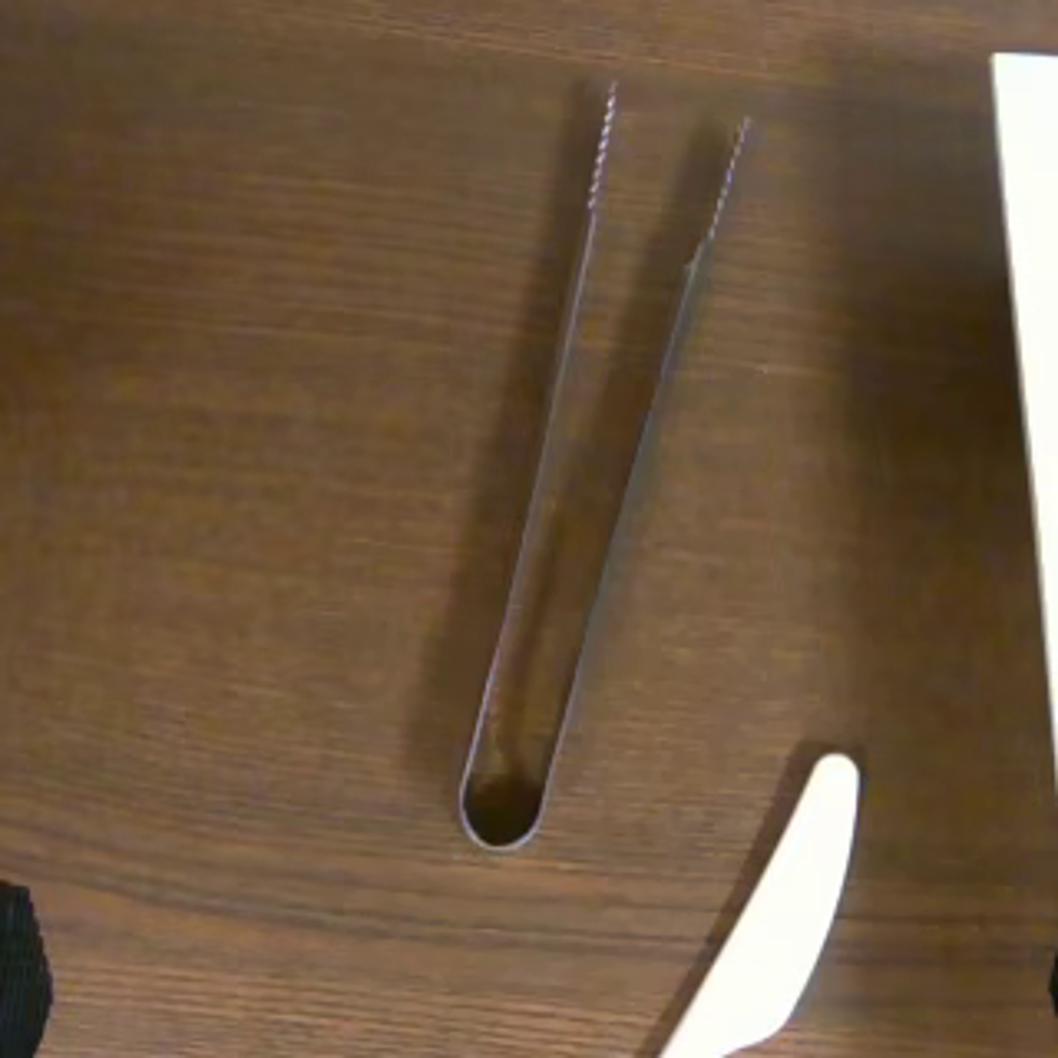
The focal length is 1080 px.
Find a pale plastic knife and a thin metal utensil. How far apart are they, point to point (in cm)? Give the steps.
Pale plastic knife: pixel (748, 990), depth: about 27.2 cm
Thin metal utensil: pixel (500, 798), depth: about 28.4 cm
Offset across the image: about 7.9 cm
Depth offset = 28.4 - 27.2 = 1.2 cm
Distance = sqrt(offset across the image^2 + depth offset^2) = sqrt(7.9^2 + 1.2^2) = 8.0 cm
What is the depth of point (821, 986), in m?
0.274
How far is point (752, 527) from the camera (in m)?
0.306
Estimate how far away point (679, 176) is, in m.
0.334
